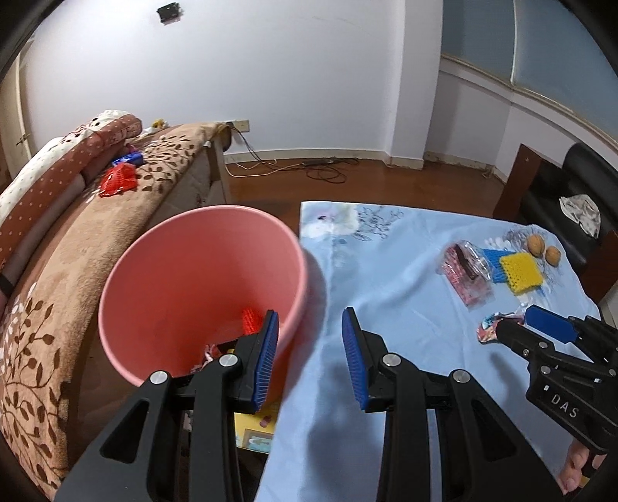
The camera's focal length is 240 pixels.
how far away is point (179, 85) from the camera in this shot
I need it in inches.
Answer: 44.5 in
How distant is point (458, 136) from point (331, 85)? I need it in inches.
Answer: 47.3 in
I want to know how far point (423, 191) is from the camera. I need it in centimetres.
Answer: 140.6 cm
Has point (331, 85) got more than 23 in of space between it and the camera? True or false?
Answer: true
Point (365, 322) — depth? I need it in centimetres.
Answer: 21.1 cm
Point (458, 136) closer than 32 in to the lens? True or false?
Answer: false
